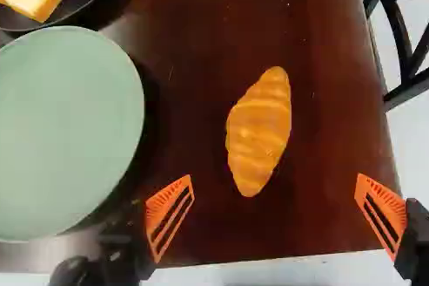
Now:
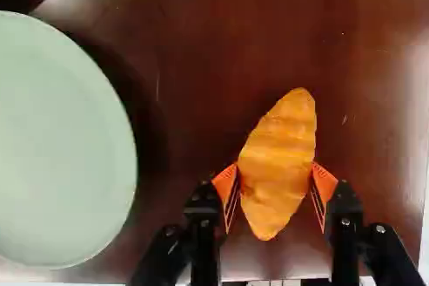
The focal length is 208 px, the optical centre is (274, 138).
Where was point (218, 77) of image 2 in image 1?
[217, 69]
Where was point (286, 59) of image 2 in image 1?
[266, 57]
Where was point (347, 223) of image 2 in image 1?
on the gripper
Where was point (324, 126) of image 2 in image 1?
[297, 99]
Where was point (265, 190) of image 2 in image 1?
[248, 131]
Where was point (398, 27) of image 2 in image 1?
[341, 35]
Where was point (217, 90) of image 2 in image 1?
[215, 78]
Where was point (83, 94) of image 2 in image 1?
[116, 78]
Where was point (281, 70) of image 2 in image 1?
[262, 63]
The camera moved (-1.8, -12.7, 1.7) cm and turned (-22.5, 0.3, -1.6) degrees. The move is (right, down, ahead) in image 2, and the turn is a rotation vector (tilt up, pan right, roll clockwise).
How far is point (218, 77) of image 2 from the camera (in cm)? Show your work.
Match in image 1: (217, 69)
Lens distortion: small
Corrected for the turn = (217, 69) rotated by (22.5, -0.3, 1.6) degrees = (205, -44)
Shift in y = -44 - 77 = -121 px
Pixels from centre = -44 - 138 = -182 px
Depth = (focal length * move down - pixels from centre * move ahead) / shift = (208 * (-12.7) - (-182) * 1.7) / (-121) = (-2641.6 - (-309.4)) / (-121) = -2332.2 / (-121) = 19.3 cm
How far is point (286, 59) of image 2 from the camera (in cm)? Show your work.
Match in image 1: (266, 57)
Lens distortion: small
Corrected for the turn = (266, 57) rotated by (22.5, -0.3, 1.6) degrees = (267, -62)
Shift in y = -62 - 59 = -121 px
Pixels from centre = -62 - 138 = -200 px
Depth = (focal length * move down - pixels from centre * move ahead) / shift = (208 * (-12.7) - (-200) * 1.7) / (-121) = (-2641.6 - (-340)) / (-121) = -2301.6 / (-121) = 19.0 cm
